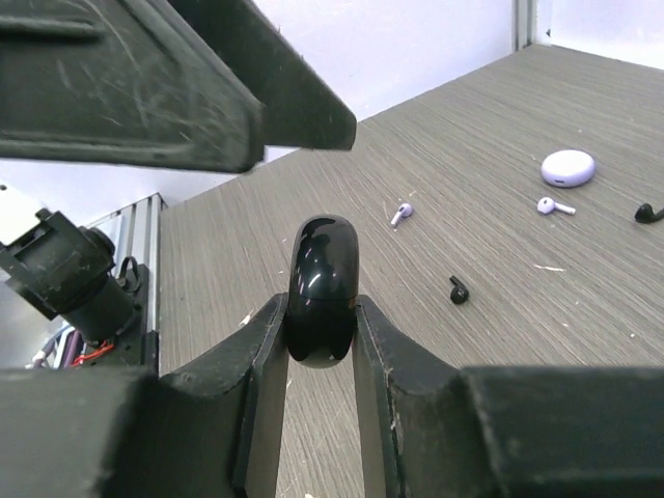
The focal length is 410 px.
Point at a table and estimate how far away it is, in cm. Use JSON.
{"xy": [498, 123], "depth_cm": 54.5}
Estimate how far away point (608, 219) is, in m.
0.372
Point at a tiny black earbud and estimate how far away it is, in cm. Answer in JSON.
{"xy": [457, 289], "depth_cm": 35.5}
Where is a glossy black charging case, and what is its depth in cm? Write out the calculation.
Location: (323, 265)
Endpoints: (314, 367), (330, 216)
Size in the image = √((330 − 314)² + (367 − 216)²) = 152 px
Real size ≈ 4.6 cm
Distance = focal length × real size / size in the image = 410 × 4.6 / 152 = 12.4 cm
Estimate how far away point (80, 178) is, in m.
0.662
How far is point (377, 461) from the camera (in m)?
0.071
